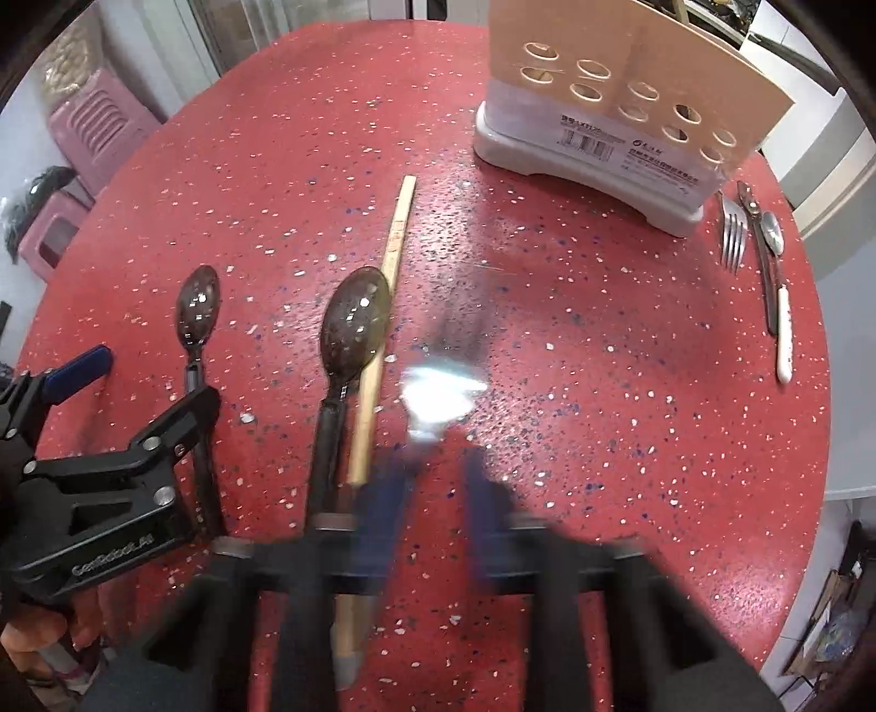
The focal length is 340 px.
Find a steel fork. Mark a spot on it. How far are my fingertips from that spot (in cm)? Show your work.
Where the fingertips would meet: pixel (432, 467), depth ≈ 12.9 cm
Steel fork: pixel (438, 395), depth ≈ 14.4 cm
Forward = object depth − fingertip depth = 14.4 − 12.9 = 1.5 cm
Right of the fingertips ≈ 0.3 cm
Down from the fingertips ≈ -2.8 cm
Total distance = √(forward² + right² + down²) = √(1.5² + 0.3² + (-2.8)²) = 3.2 cm
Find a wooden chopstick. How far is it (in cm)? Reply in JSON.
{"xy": [395, 247], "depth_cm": 16.2}
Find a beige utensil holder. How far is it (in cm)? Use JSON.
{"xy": [603, 110], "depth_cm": 10.3}
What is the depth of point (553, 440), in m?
0.139
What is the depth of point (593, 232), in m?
0.167
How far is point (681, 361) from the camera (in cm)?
14.7
